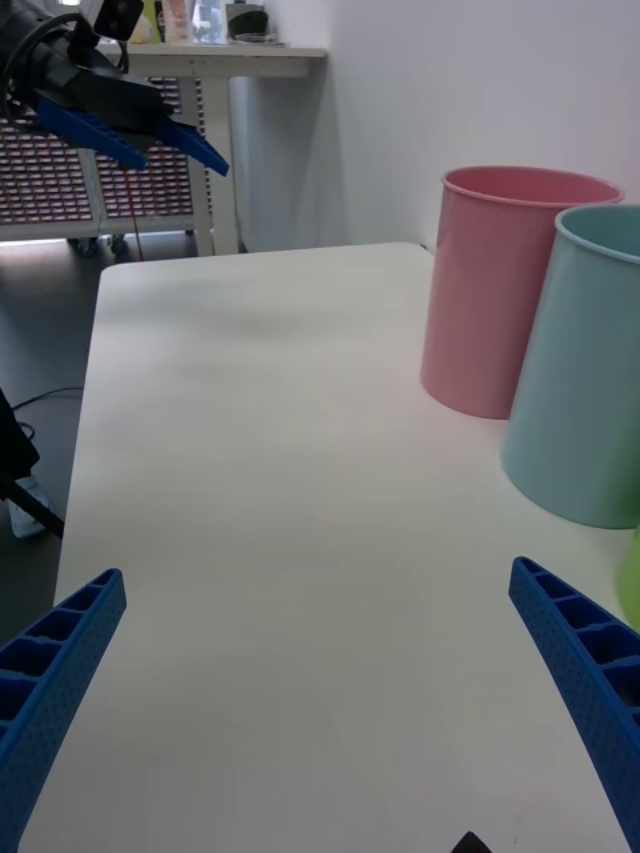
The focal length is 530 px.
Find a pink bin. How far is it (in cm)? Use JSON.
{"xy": [514, 285], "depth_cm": 47.4}
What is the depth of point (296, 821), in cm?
26.7
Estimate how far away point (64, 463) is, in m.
1.804
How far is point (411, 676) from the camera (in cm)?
33.1
